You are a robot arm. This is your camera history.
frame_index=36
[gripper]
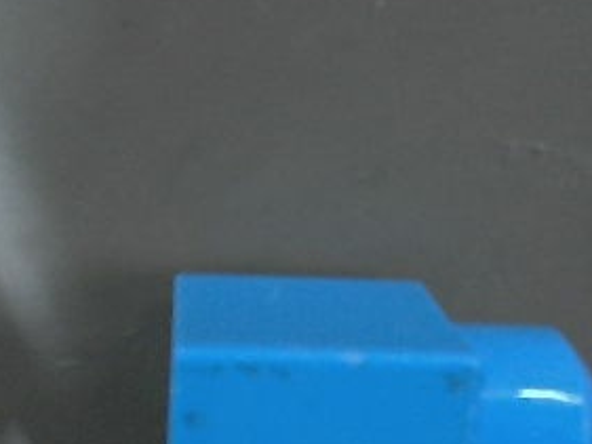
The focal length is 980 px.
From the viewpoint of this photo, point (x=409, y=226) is 0.151 m away.
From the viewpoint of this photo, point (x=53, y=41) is 0.137 m away.
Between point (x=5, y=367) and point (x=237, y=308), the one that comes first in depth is point (x=237, y=308).
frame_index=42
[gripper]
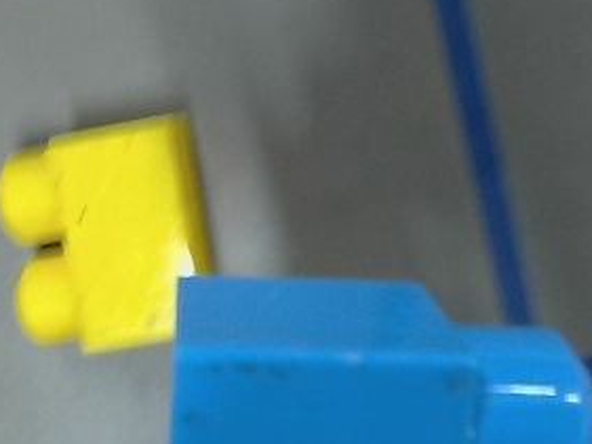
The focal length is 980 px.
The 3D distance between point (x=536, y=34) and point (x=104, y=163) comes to 0.140 m.
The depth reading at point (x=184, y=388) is 0.117 m.
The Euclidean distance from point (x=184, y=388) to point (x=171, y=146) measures 0.173 m.
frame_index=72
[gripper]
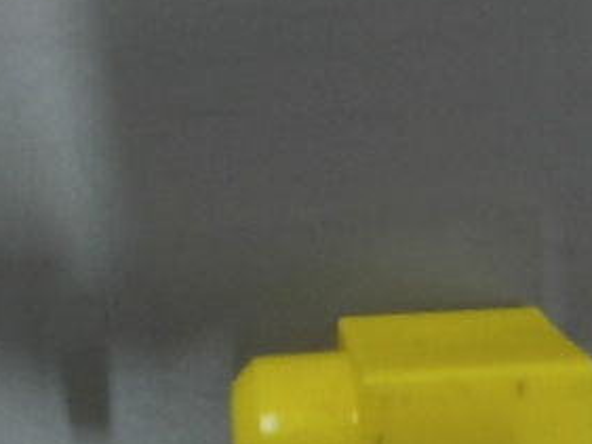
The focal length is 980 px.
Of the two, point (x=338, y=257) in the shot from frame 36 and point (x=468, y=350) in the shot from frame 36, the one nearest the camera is point (x=468, y=350) in the shot from frame 36.
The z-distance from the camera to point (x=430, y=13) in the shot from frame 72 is 0.170 m.
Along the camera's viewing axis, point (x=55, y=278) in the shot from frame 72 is 0.175 m out.
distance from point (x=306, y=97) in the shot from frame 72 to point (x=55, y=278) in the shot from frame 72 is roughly 0.055 m
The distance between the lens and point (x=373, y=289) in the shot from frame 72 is 0.180 m.
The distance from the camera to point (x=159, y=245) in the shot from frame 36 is 0.147 m.
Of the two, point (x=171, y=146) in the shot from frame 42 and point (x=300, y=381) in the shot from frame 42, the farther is point (x=171, y=146) in the shot from frame 42.
